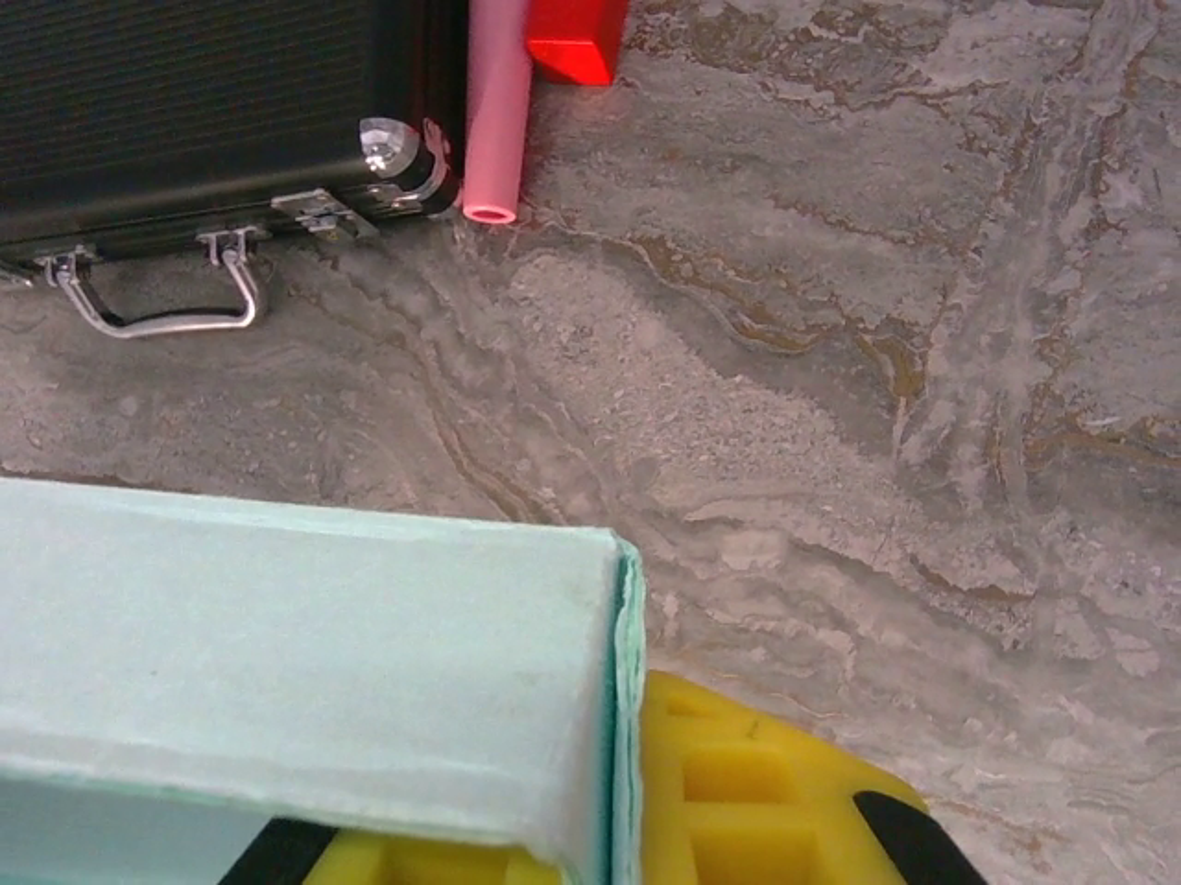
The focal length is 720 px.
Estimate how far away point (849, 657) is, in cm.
25.4
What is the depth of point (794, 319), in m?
0.272
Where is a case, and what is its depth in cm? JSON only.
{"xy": [214, 128], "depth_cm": 27.5}
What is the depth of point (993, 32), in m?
0.264
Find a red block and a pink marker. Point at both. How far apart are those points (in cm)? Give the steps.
Red block: at (572, 35), depth ≈ 27.7 cm
Pink marker: at (499, 63), depth ≈ 28.7 cm
Offset across the image ≈ 3.0 cm
Depth offset = 28.7 - 27.7 = 1.0 cm
Total distance = √(offset across the image² + depth offset²) = √(3.0² + 1.0²) = 3.2 cm
